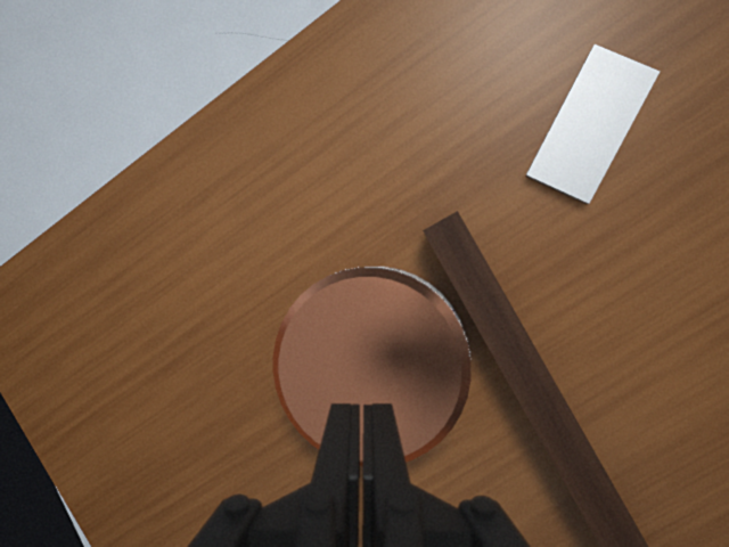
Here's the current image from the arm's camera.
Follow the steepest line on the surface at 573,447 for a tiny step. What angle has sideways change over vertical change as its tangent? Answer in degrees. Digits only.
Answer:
90
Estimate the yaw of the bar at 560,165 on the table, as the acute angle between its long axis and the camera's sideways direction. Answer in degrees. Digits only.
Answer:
63
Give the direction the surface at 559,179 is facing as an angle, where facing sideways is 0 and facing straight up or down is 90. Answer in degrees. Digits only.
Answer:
90
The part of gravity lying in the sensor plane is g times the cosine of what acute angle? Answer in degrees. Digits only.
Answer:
81
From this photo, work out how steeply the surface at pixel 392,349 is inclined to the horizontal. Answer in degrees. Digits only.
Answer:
0
